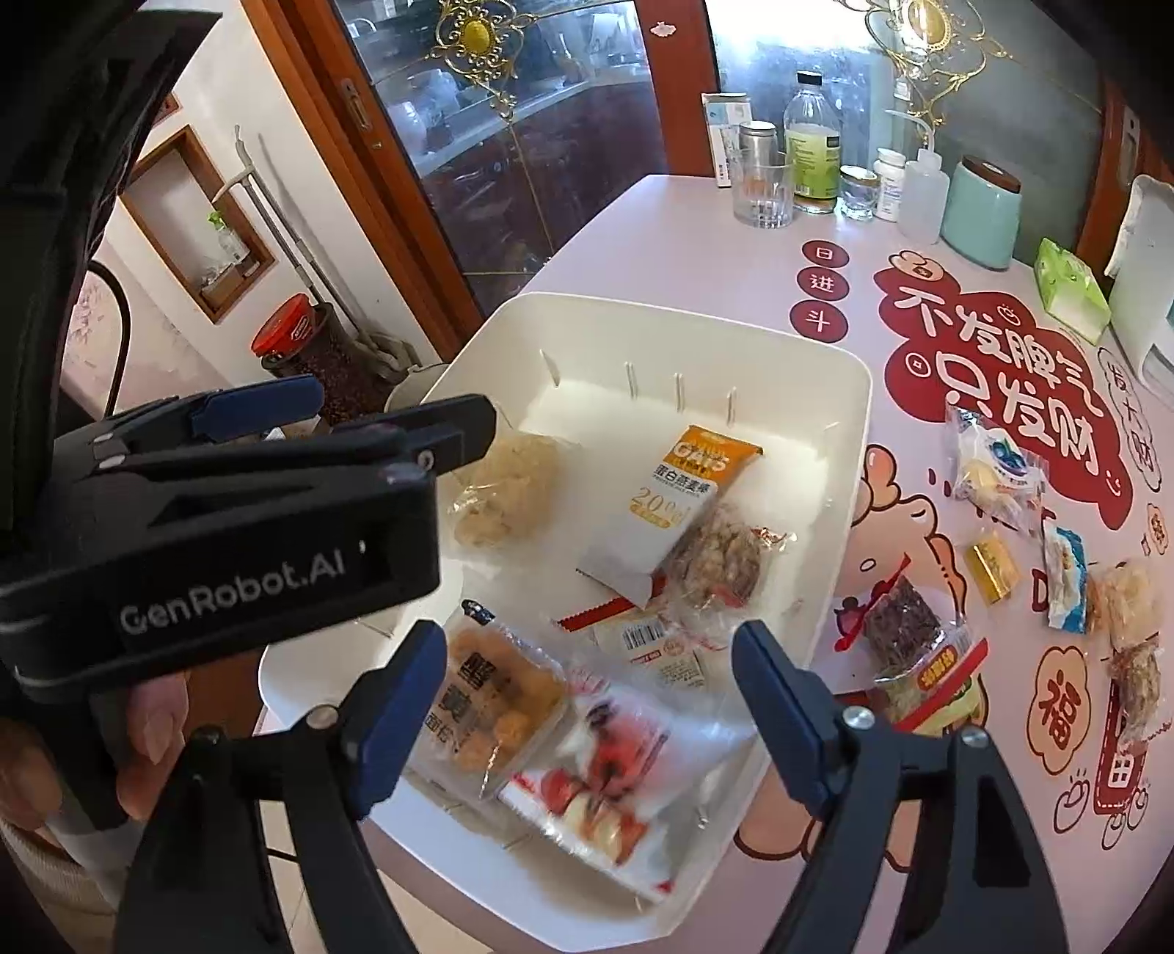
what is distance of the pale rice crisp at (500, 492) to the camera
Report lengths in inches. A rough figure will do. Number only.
11
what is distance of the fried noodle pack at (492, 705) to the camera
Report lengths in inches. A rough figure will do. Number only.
8
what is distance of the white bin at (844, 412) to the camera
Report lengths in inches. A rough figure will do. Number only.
9
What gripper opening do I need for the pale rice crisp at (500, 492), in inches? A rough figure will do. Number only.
3
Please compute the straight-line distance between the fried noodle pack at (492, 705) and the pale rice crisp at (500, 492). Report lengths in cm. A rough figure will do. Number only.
13
